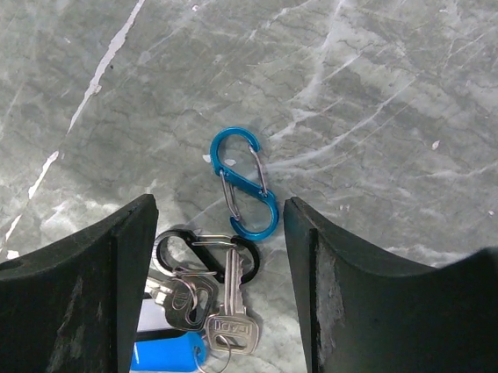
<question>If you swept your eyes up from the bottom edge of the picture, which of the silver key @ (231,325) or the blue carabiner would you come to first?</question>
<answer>the silver key</answer>
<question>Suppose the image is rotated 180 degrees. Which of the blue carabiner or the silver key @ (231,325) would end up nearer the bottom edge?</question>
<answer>the blue carabiner</answer>
